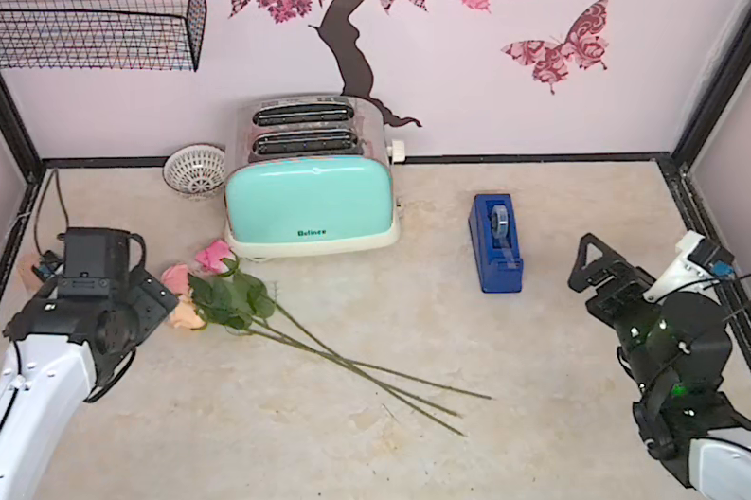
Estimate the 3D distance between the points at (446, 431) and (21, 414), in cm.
57.8
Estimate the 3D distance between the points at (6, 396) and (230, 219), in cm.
55.3
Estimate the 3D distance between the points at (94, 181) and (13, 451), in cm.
80.9
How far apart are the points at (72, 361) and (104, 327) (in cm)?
5.3
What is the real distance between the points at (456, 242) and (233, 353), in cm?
40.0
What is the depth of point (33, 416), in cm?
50.1
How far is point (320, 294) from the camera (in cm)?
104.7
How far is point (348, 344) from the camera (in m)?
1.003
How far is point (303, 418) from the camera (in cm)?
92.9
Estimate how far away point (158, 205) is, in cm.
118.1
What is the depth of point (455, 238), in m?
1.123
